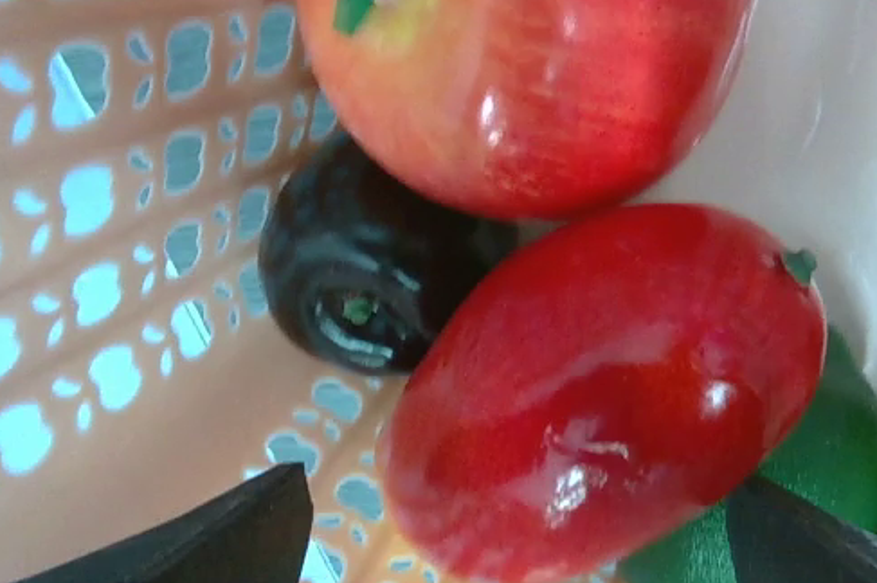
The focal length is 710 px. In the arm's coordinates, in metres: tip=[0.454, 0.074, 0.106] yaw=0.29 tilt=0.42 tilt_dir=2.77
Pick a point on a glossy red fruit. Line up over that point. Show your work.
Glossy red fruit: at (625, 367)
Where the gripper would land: (517, 473)
Offset right in the image ≈ 0.022 m
Offset up in the image ≈ 0.037 m
Image right, in the arm's axes = (cos(yaw), sin(yaw)) = (cos(0.29), sin(0.29)) = (0.958, 0.286)
Image up, in the arm's axes = (-sin(yaw), cos(yaw)) = (-0.286, 0.958)
Move = offset right × image right + offset up × image up = 0.022 × (0.958, 0.286) + 0.037 × (-0.286, 0.958) = (0.010, 0.042) m
Goal = tip + move = (0.454, 0.074) + (0.010, 0.042) = (0.464, 0.116) m
Length of the move = √(0.010² + 0.042²) = 0.043 m
Lined up before moving (within 0.02 m)? 0.043 ≥ 0.02, so no
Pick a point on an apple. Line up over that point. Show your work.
Apple: at (521, 89)
Where the gripper would land: (517, 473)
Offset right in the image ≈ -0.001 m
Offset up in the image ≈ 0.076 m
Image right, in the arm's axes = (cos(yaw), sin(yaw)) = (cos(0.29), sin(0.29)) = (0.958, 0.286)
Image up, in the arm's axes = (-sin(yaw), cos(yaw)) = (-0.286, 0.958)
Move = offset right × image right + offset up × image up = -0.001 × (0.958, 0.286) + 0.076 × (-0.286, 0.958) = (-0.023, 0.073) m
Goal = tip + move = (0.454, 0.074) + (-0.023, 0.073) = (0.431, 0.147) m
Length of the move = √((-0.023)² + 0.073²) = 0.077 m
Lined up before moving (within 0.02 m)? 0.077 ≥ 0.02, so no
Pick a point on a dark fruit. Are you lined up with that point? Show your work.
Dark fruit: at (370, 265)
Where the gripper would land: (517, 473)
Offset right in the image ≈ -0.043 m
Offset up in the image ≈ 0.032 m
Image right, in the arm's axes = (cos(yaw), sin(yaw)) = (cos(0.29), sin(0.29)) = (0.958, 0.286)
Image up, in the arm's axes = (-sin(yaw), cos(yaw)) = (-0.286, 0.958)
Move = offset right × image right + offset up × image up = -0.043 × (0.958, 0.286) + 0.032 × (-0.286, 0.958) = (-0.050, 0.018) m
Goal = tip + move = (0.454, 0.074) + (-0.050, 0.018) = (0.404, 0.092) m
Length of the move = √((-0.050)² + 0.018²) = 0.053 m
Lined up (within 0.02 m)? 0.053 ≥ 0.02, so no
